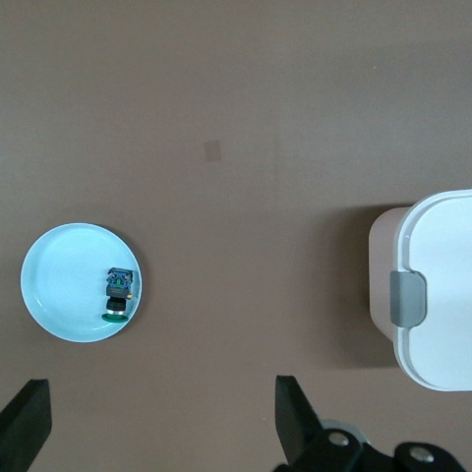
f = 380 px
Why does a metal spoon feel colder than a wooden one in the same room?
Metal conducts heat away from your hand faster than wood does.

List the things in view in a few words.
Plate, small electronic part, white lidded container, black gripper fingers

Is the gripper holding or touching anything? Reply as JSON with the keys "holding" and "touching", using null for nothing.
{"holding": null, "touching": null}

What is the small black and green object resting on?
It is resting on a round, light blue plate.

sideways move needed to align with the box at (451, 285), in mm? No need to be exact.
307 to the right

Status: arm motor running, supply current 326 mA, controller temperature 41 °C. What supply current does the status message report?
The reported supply current is 326 mA.

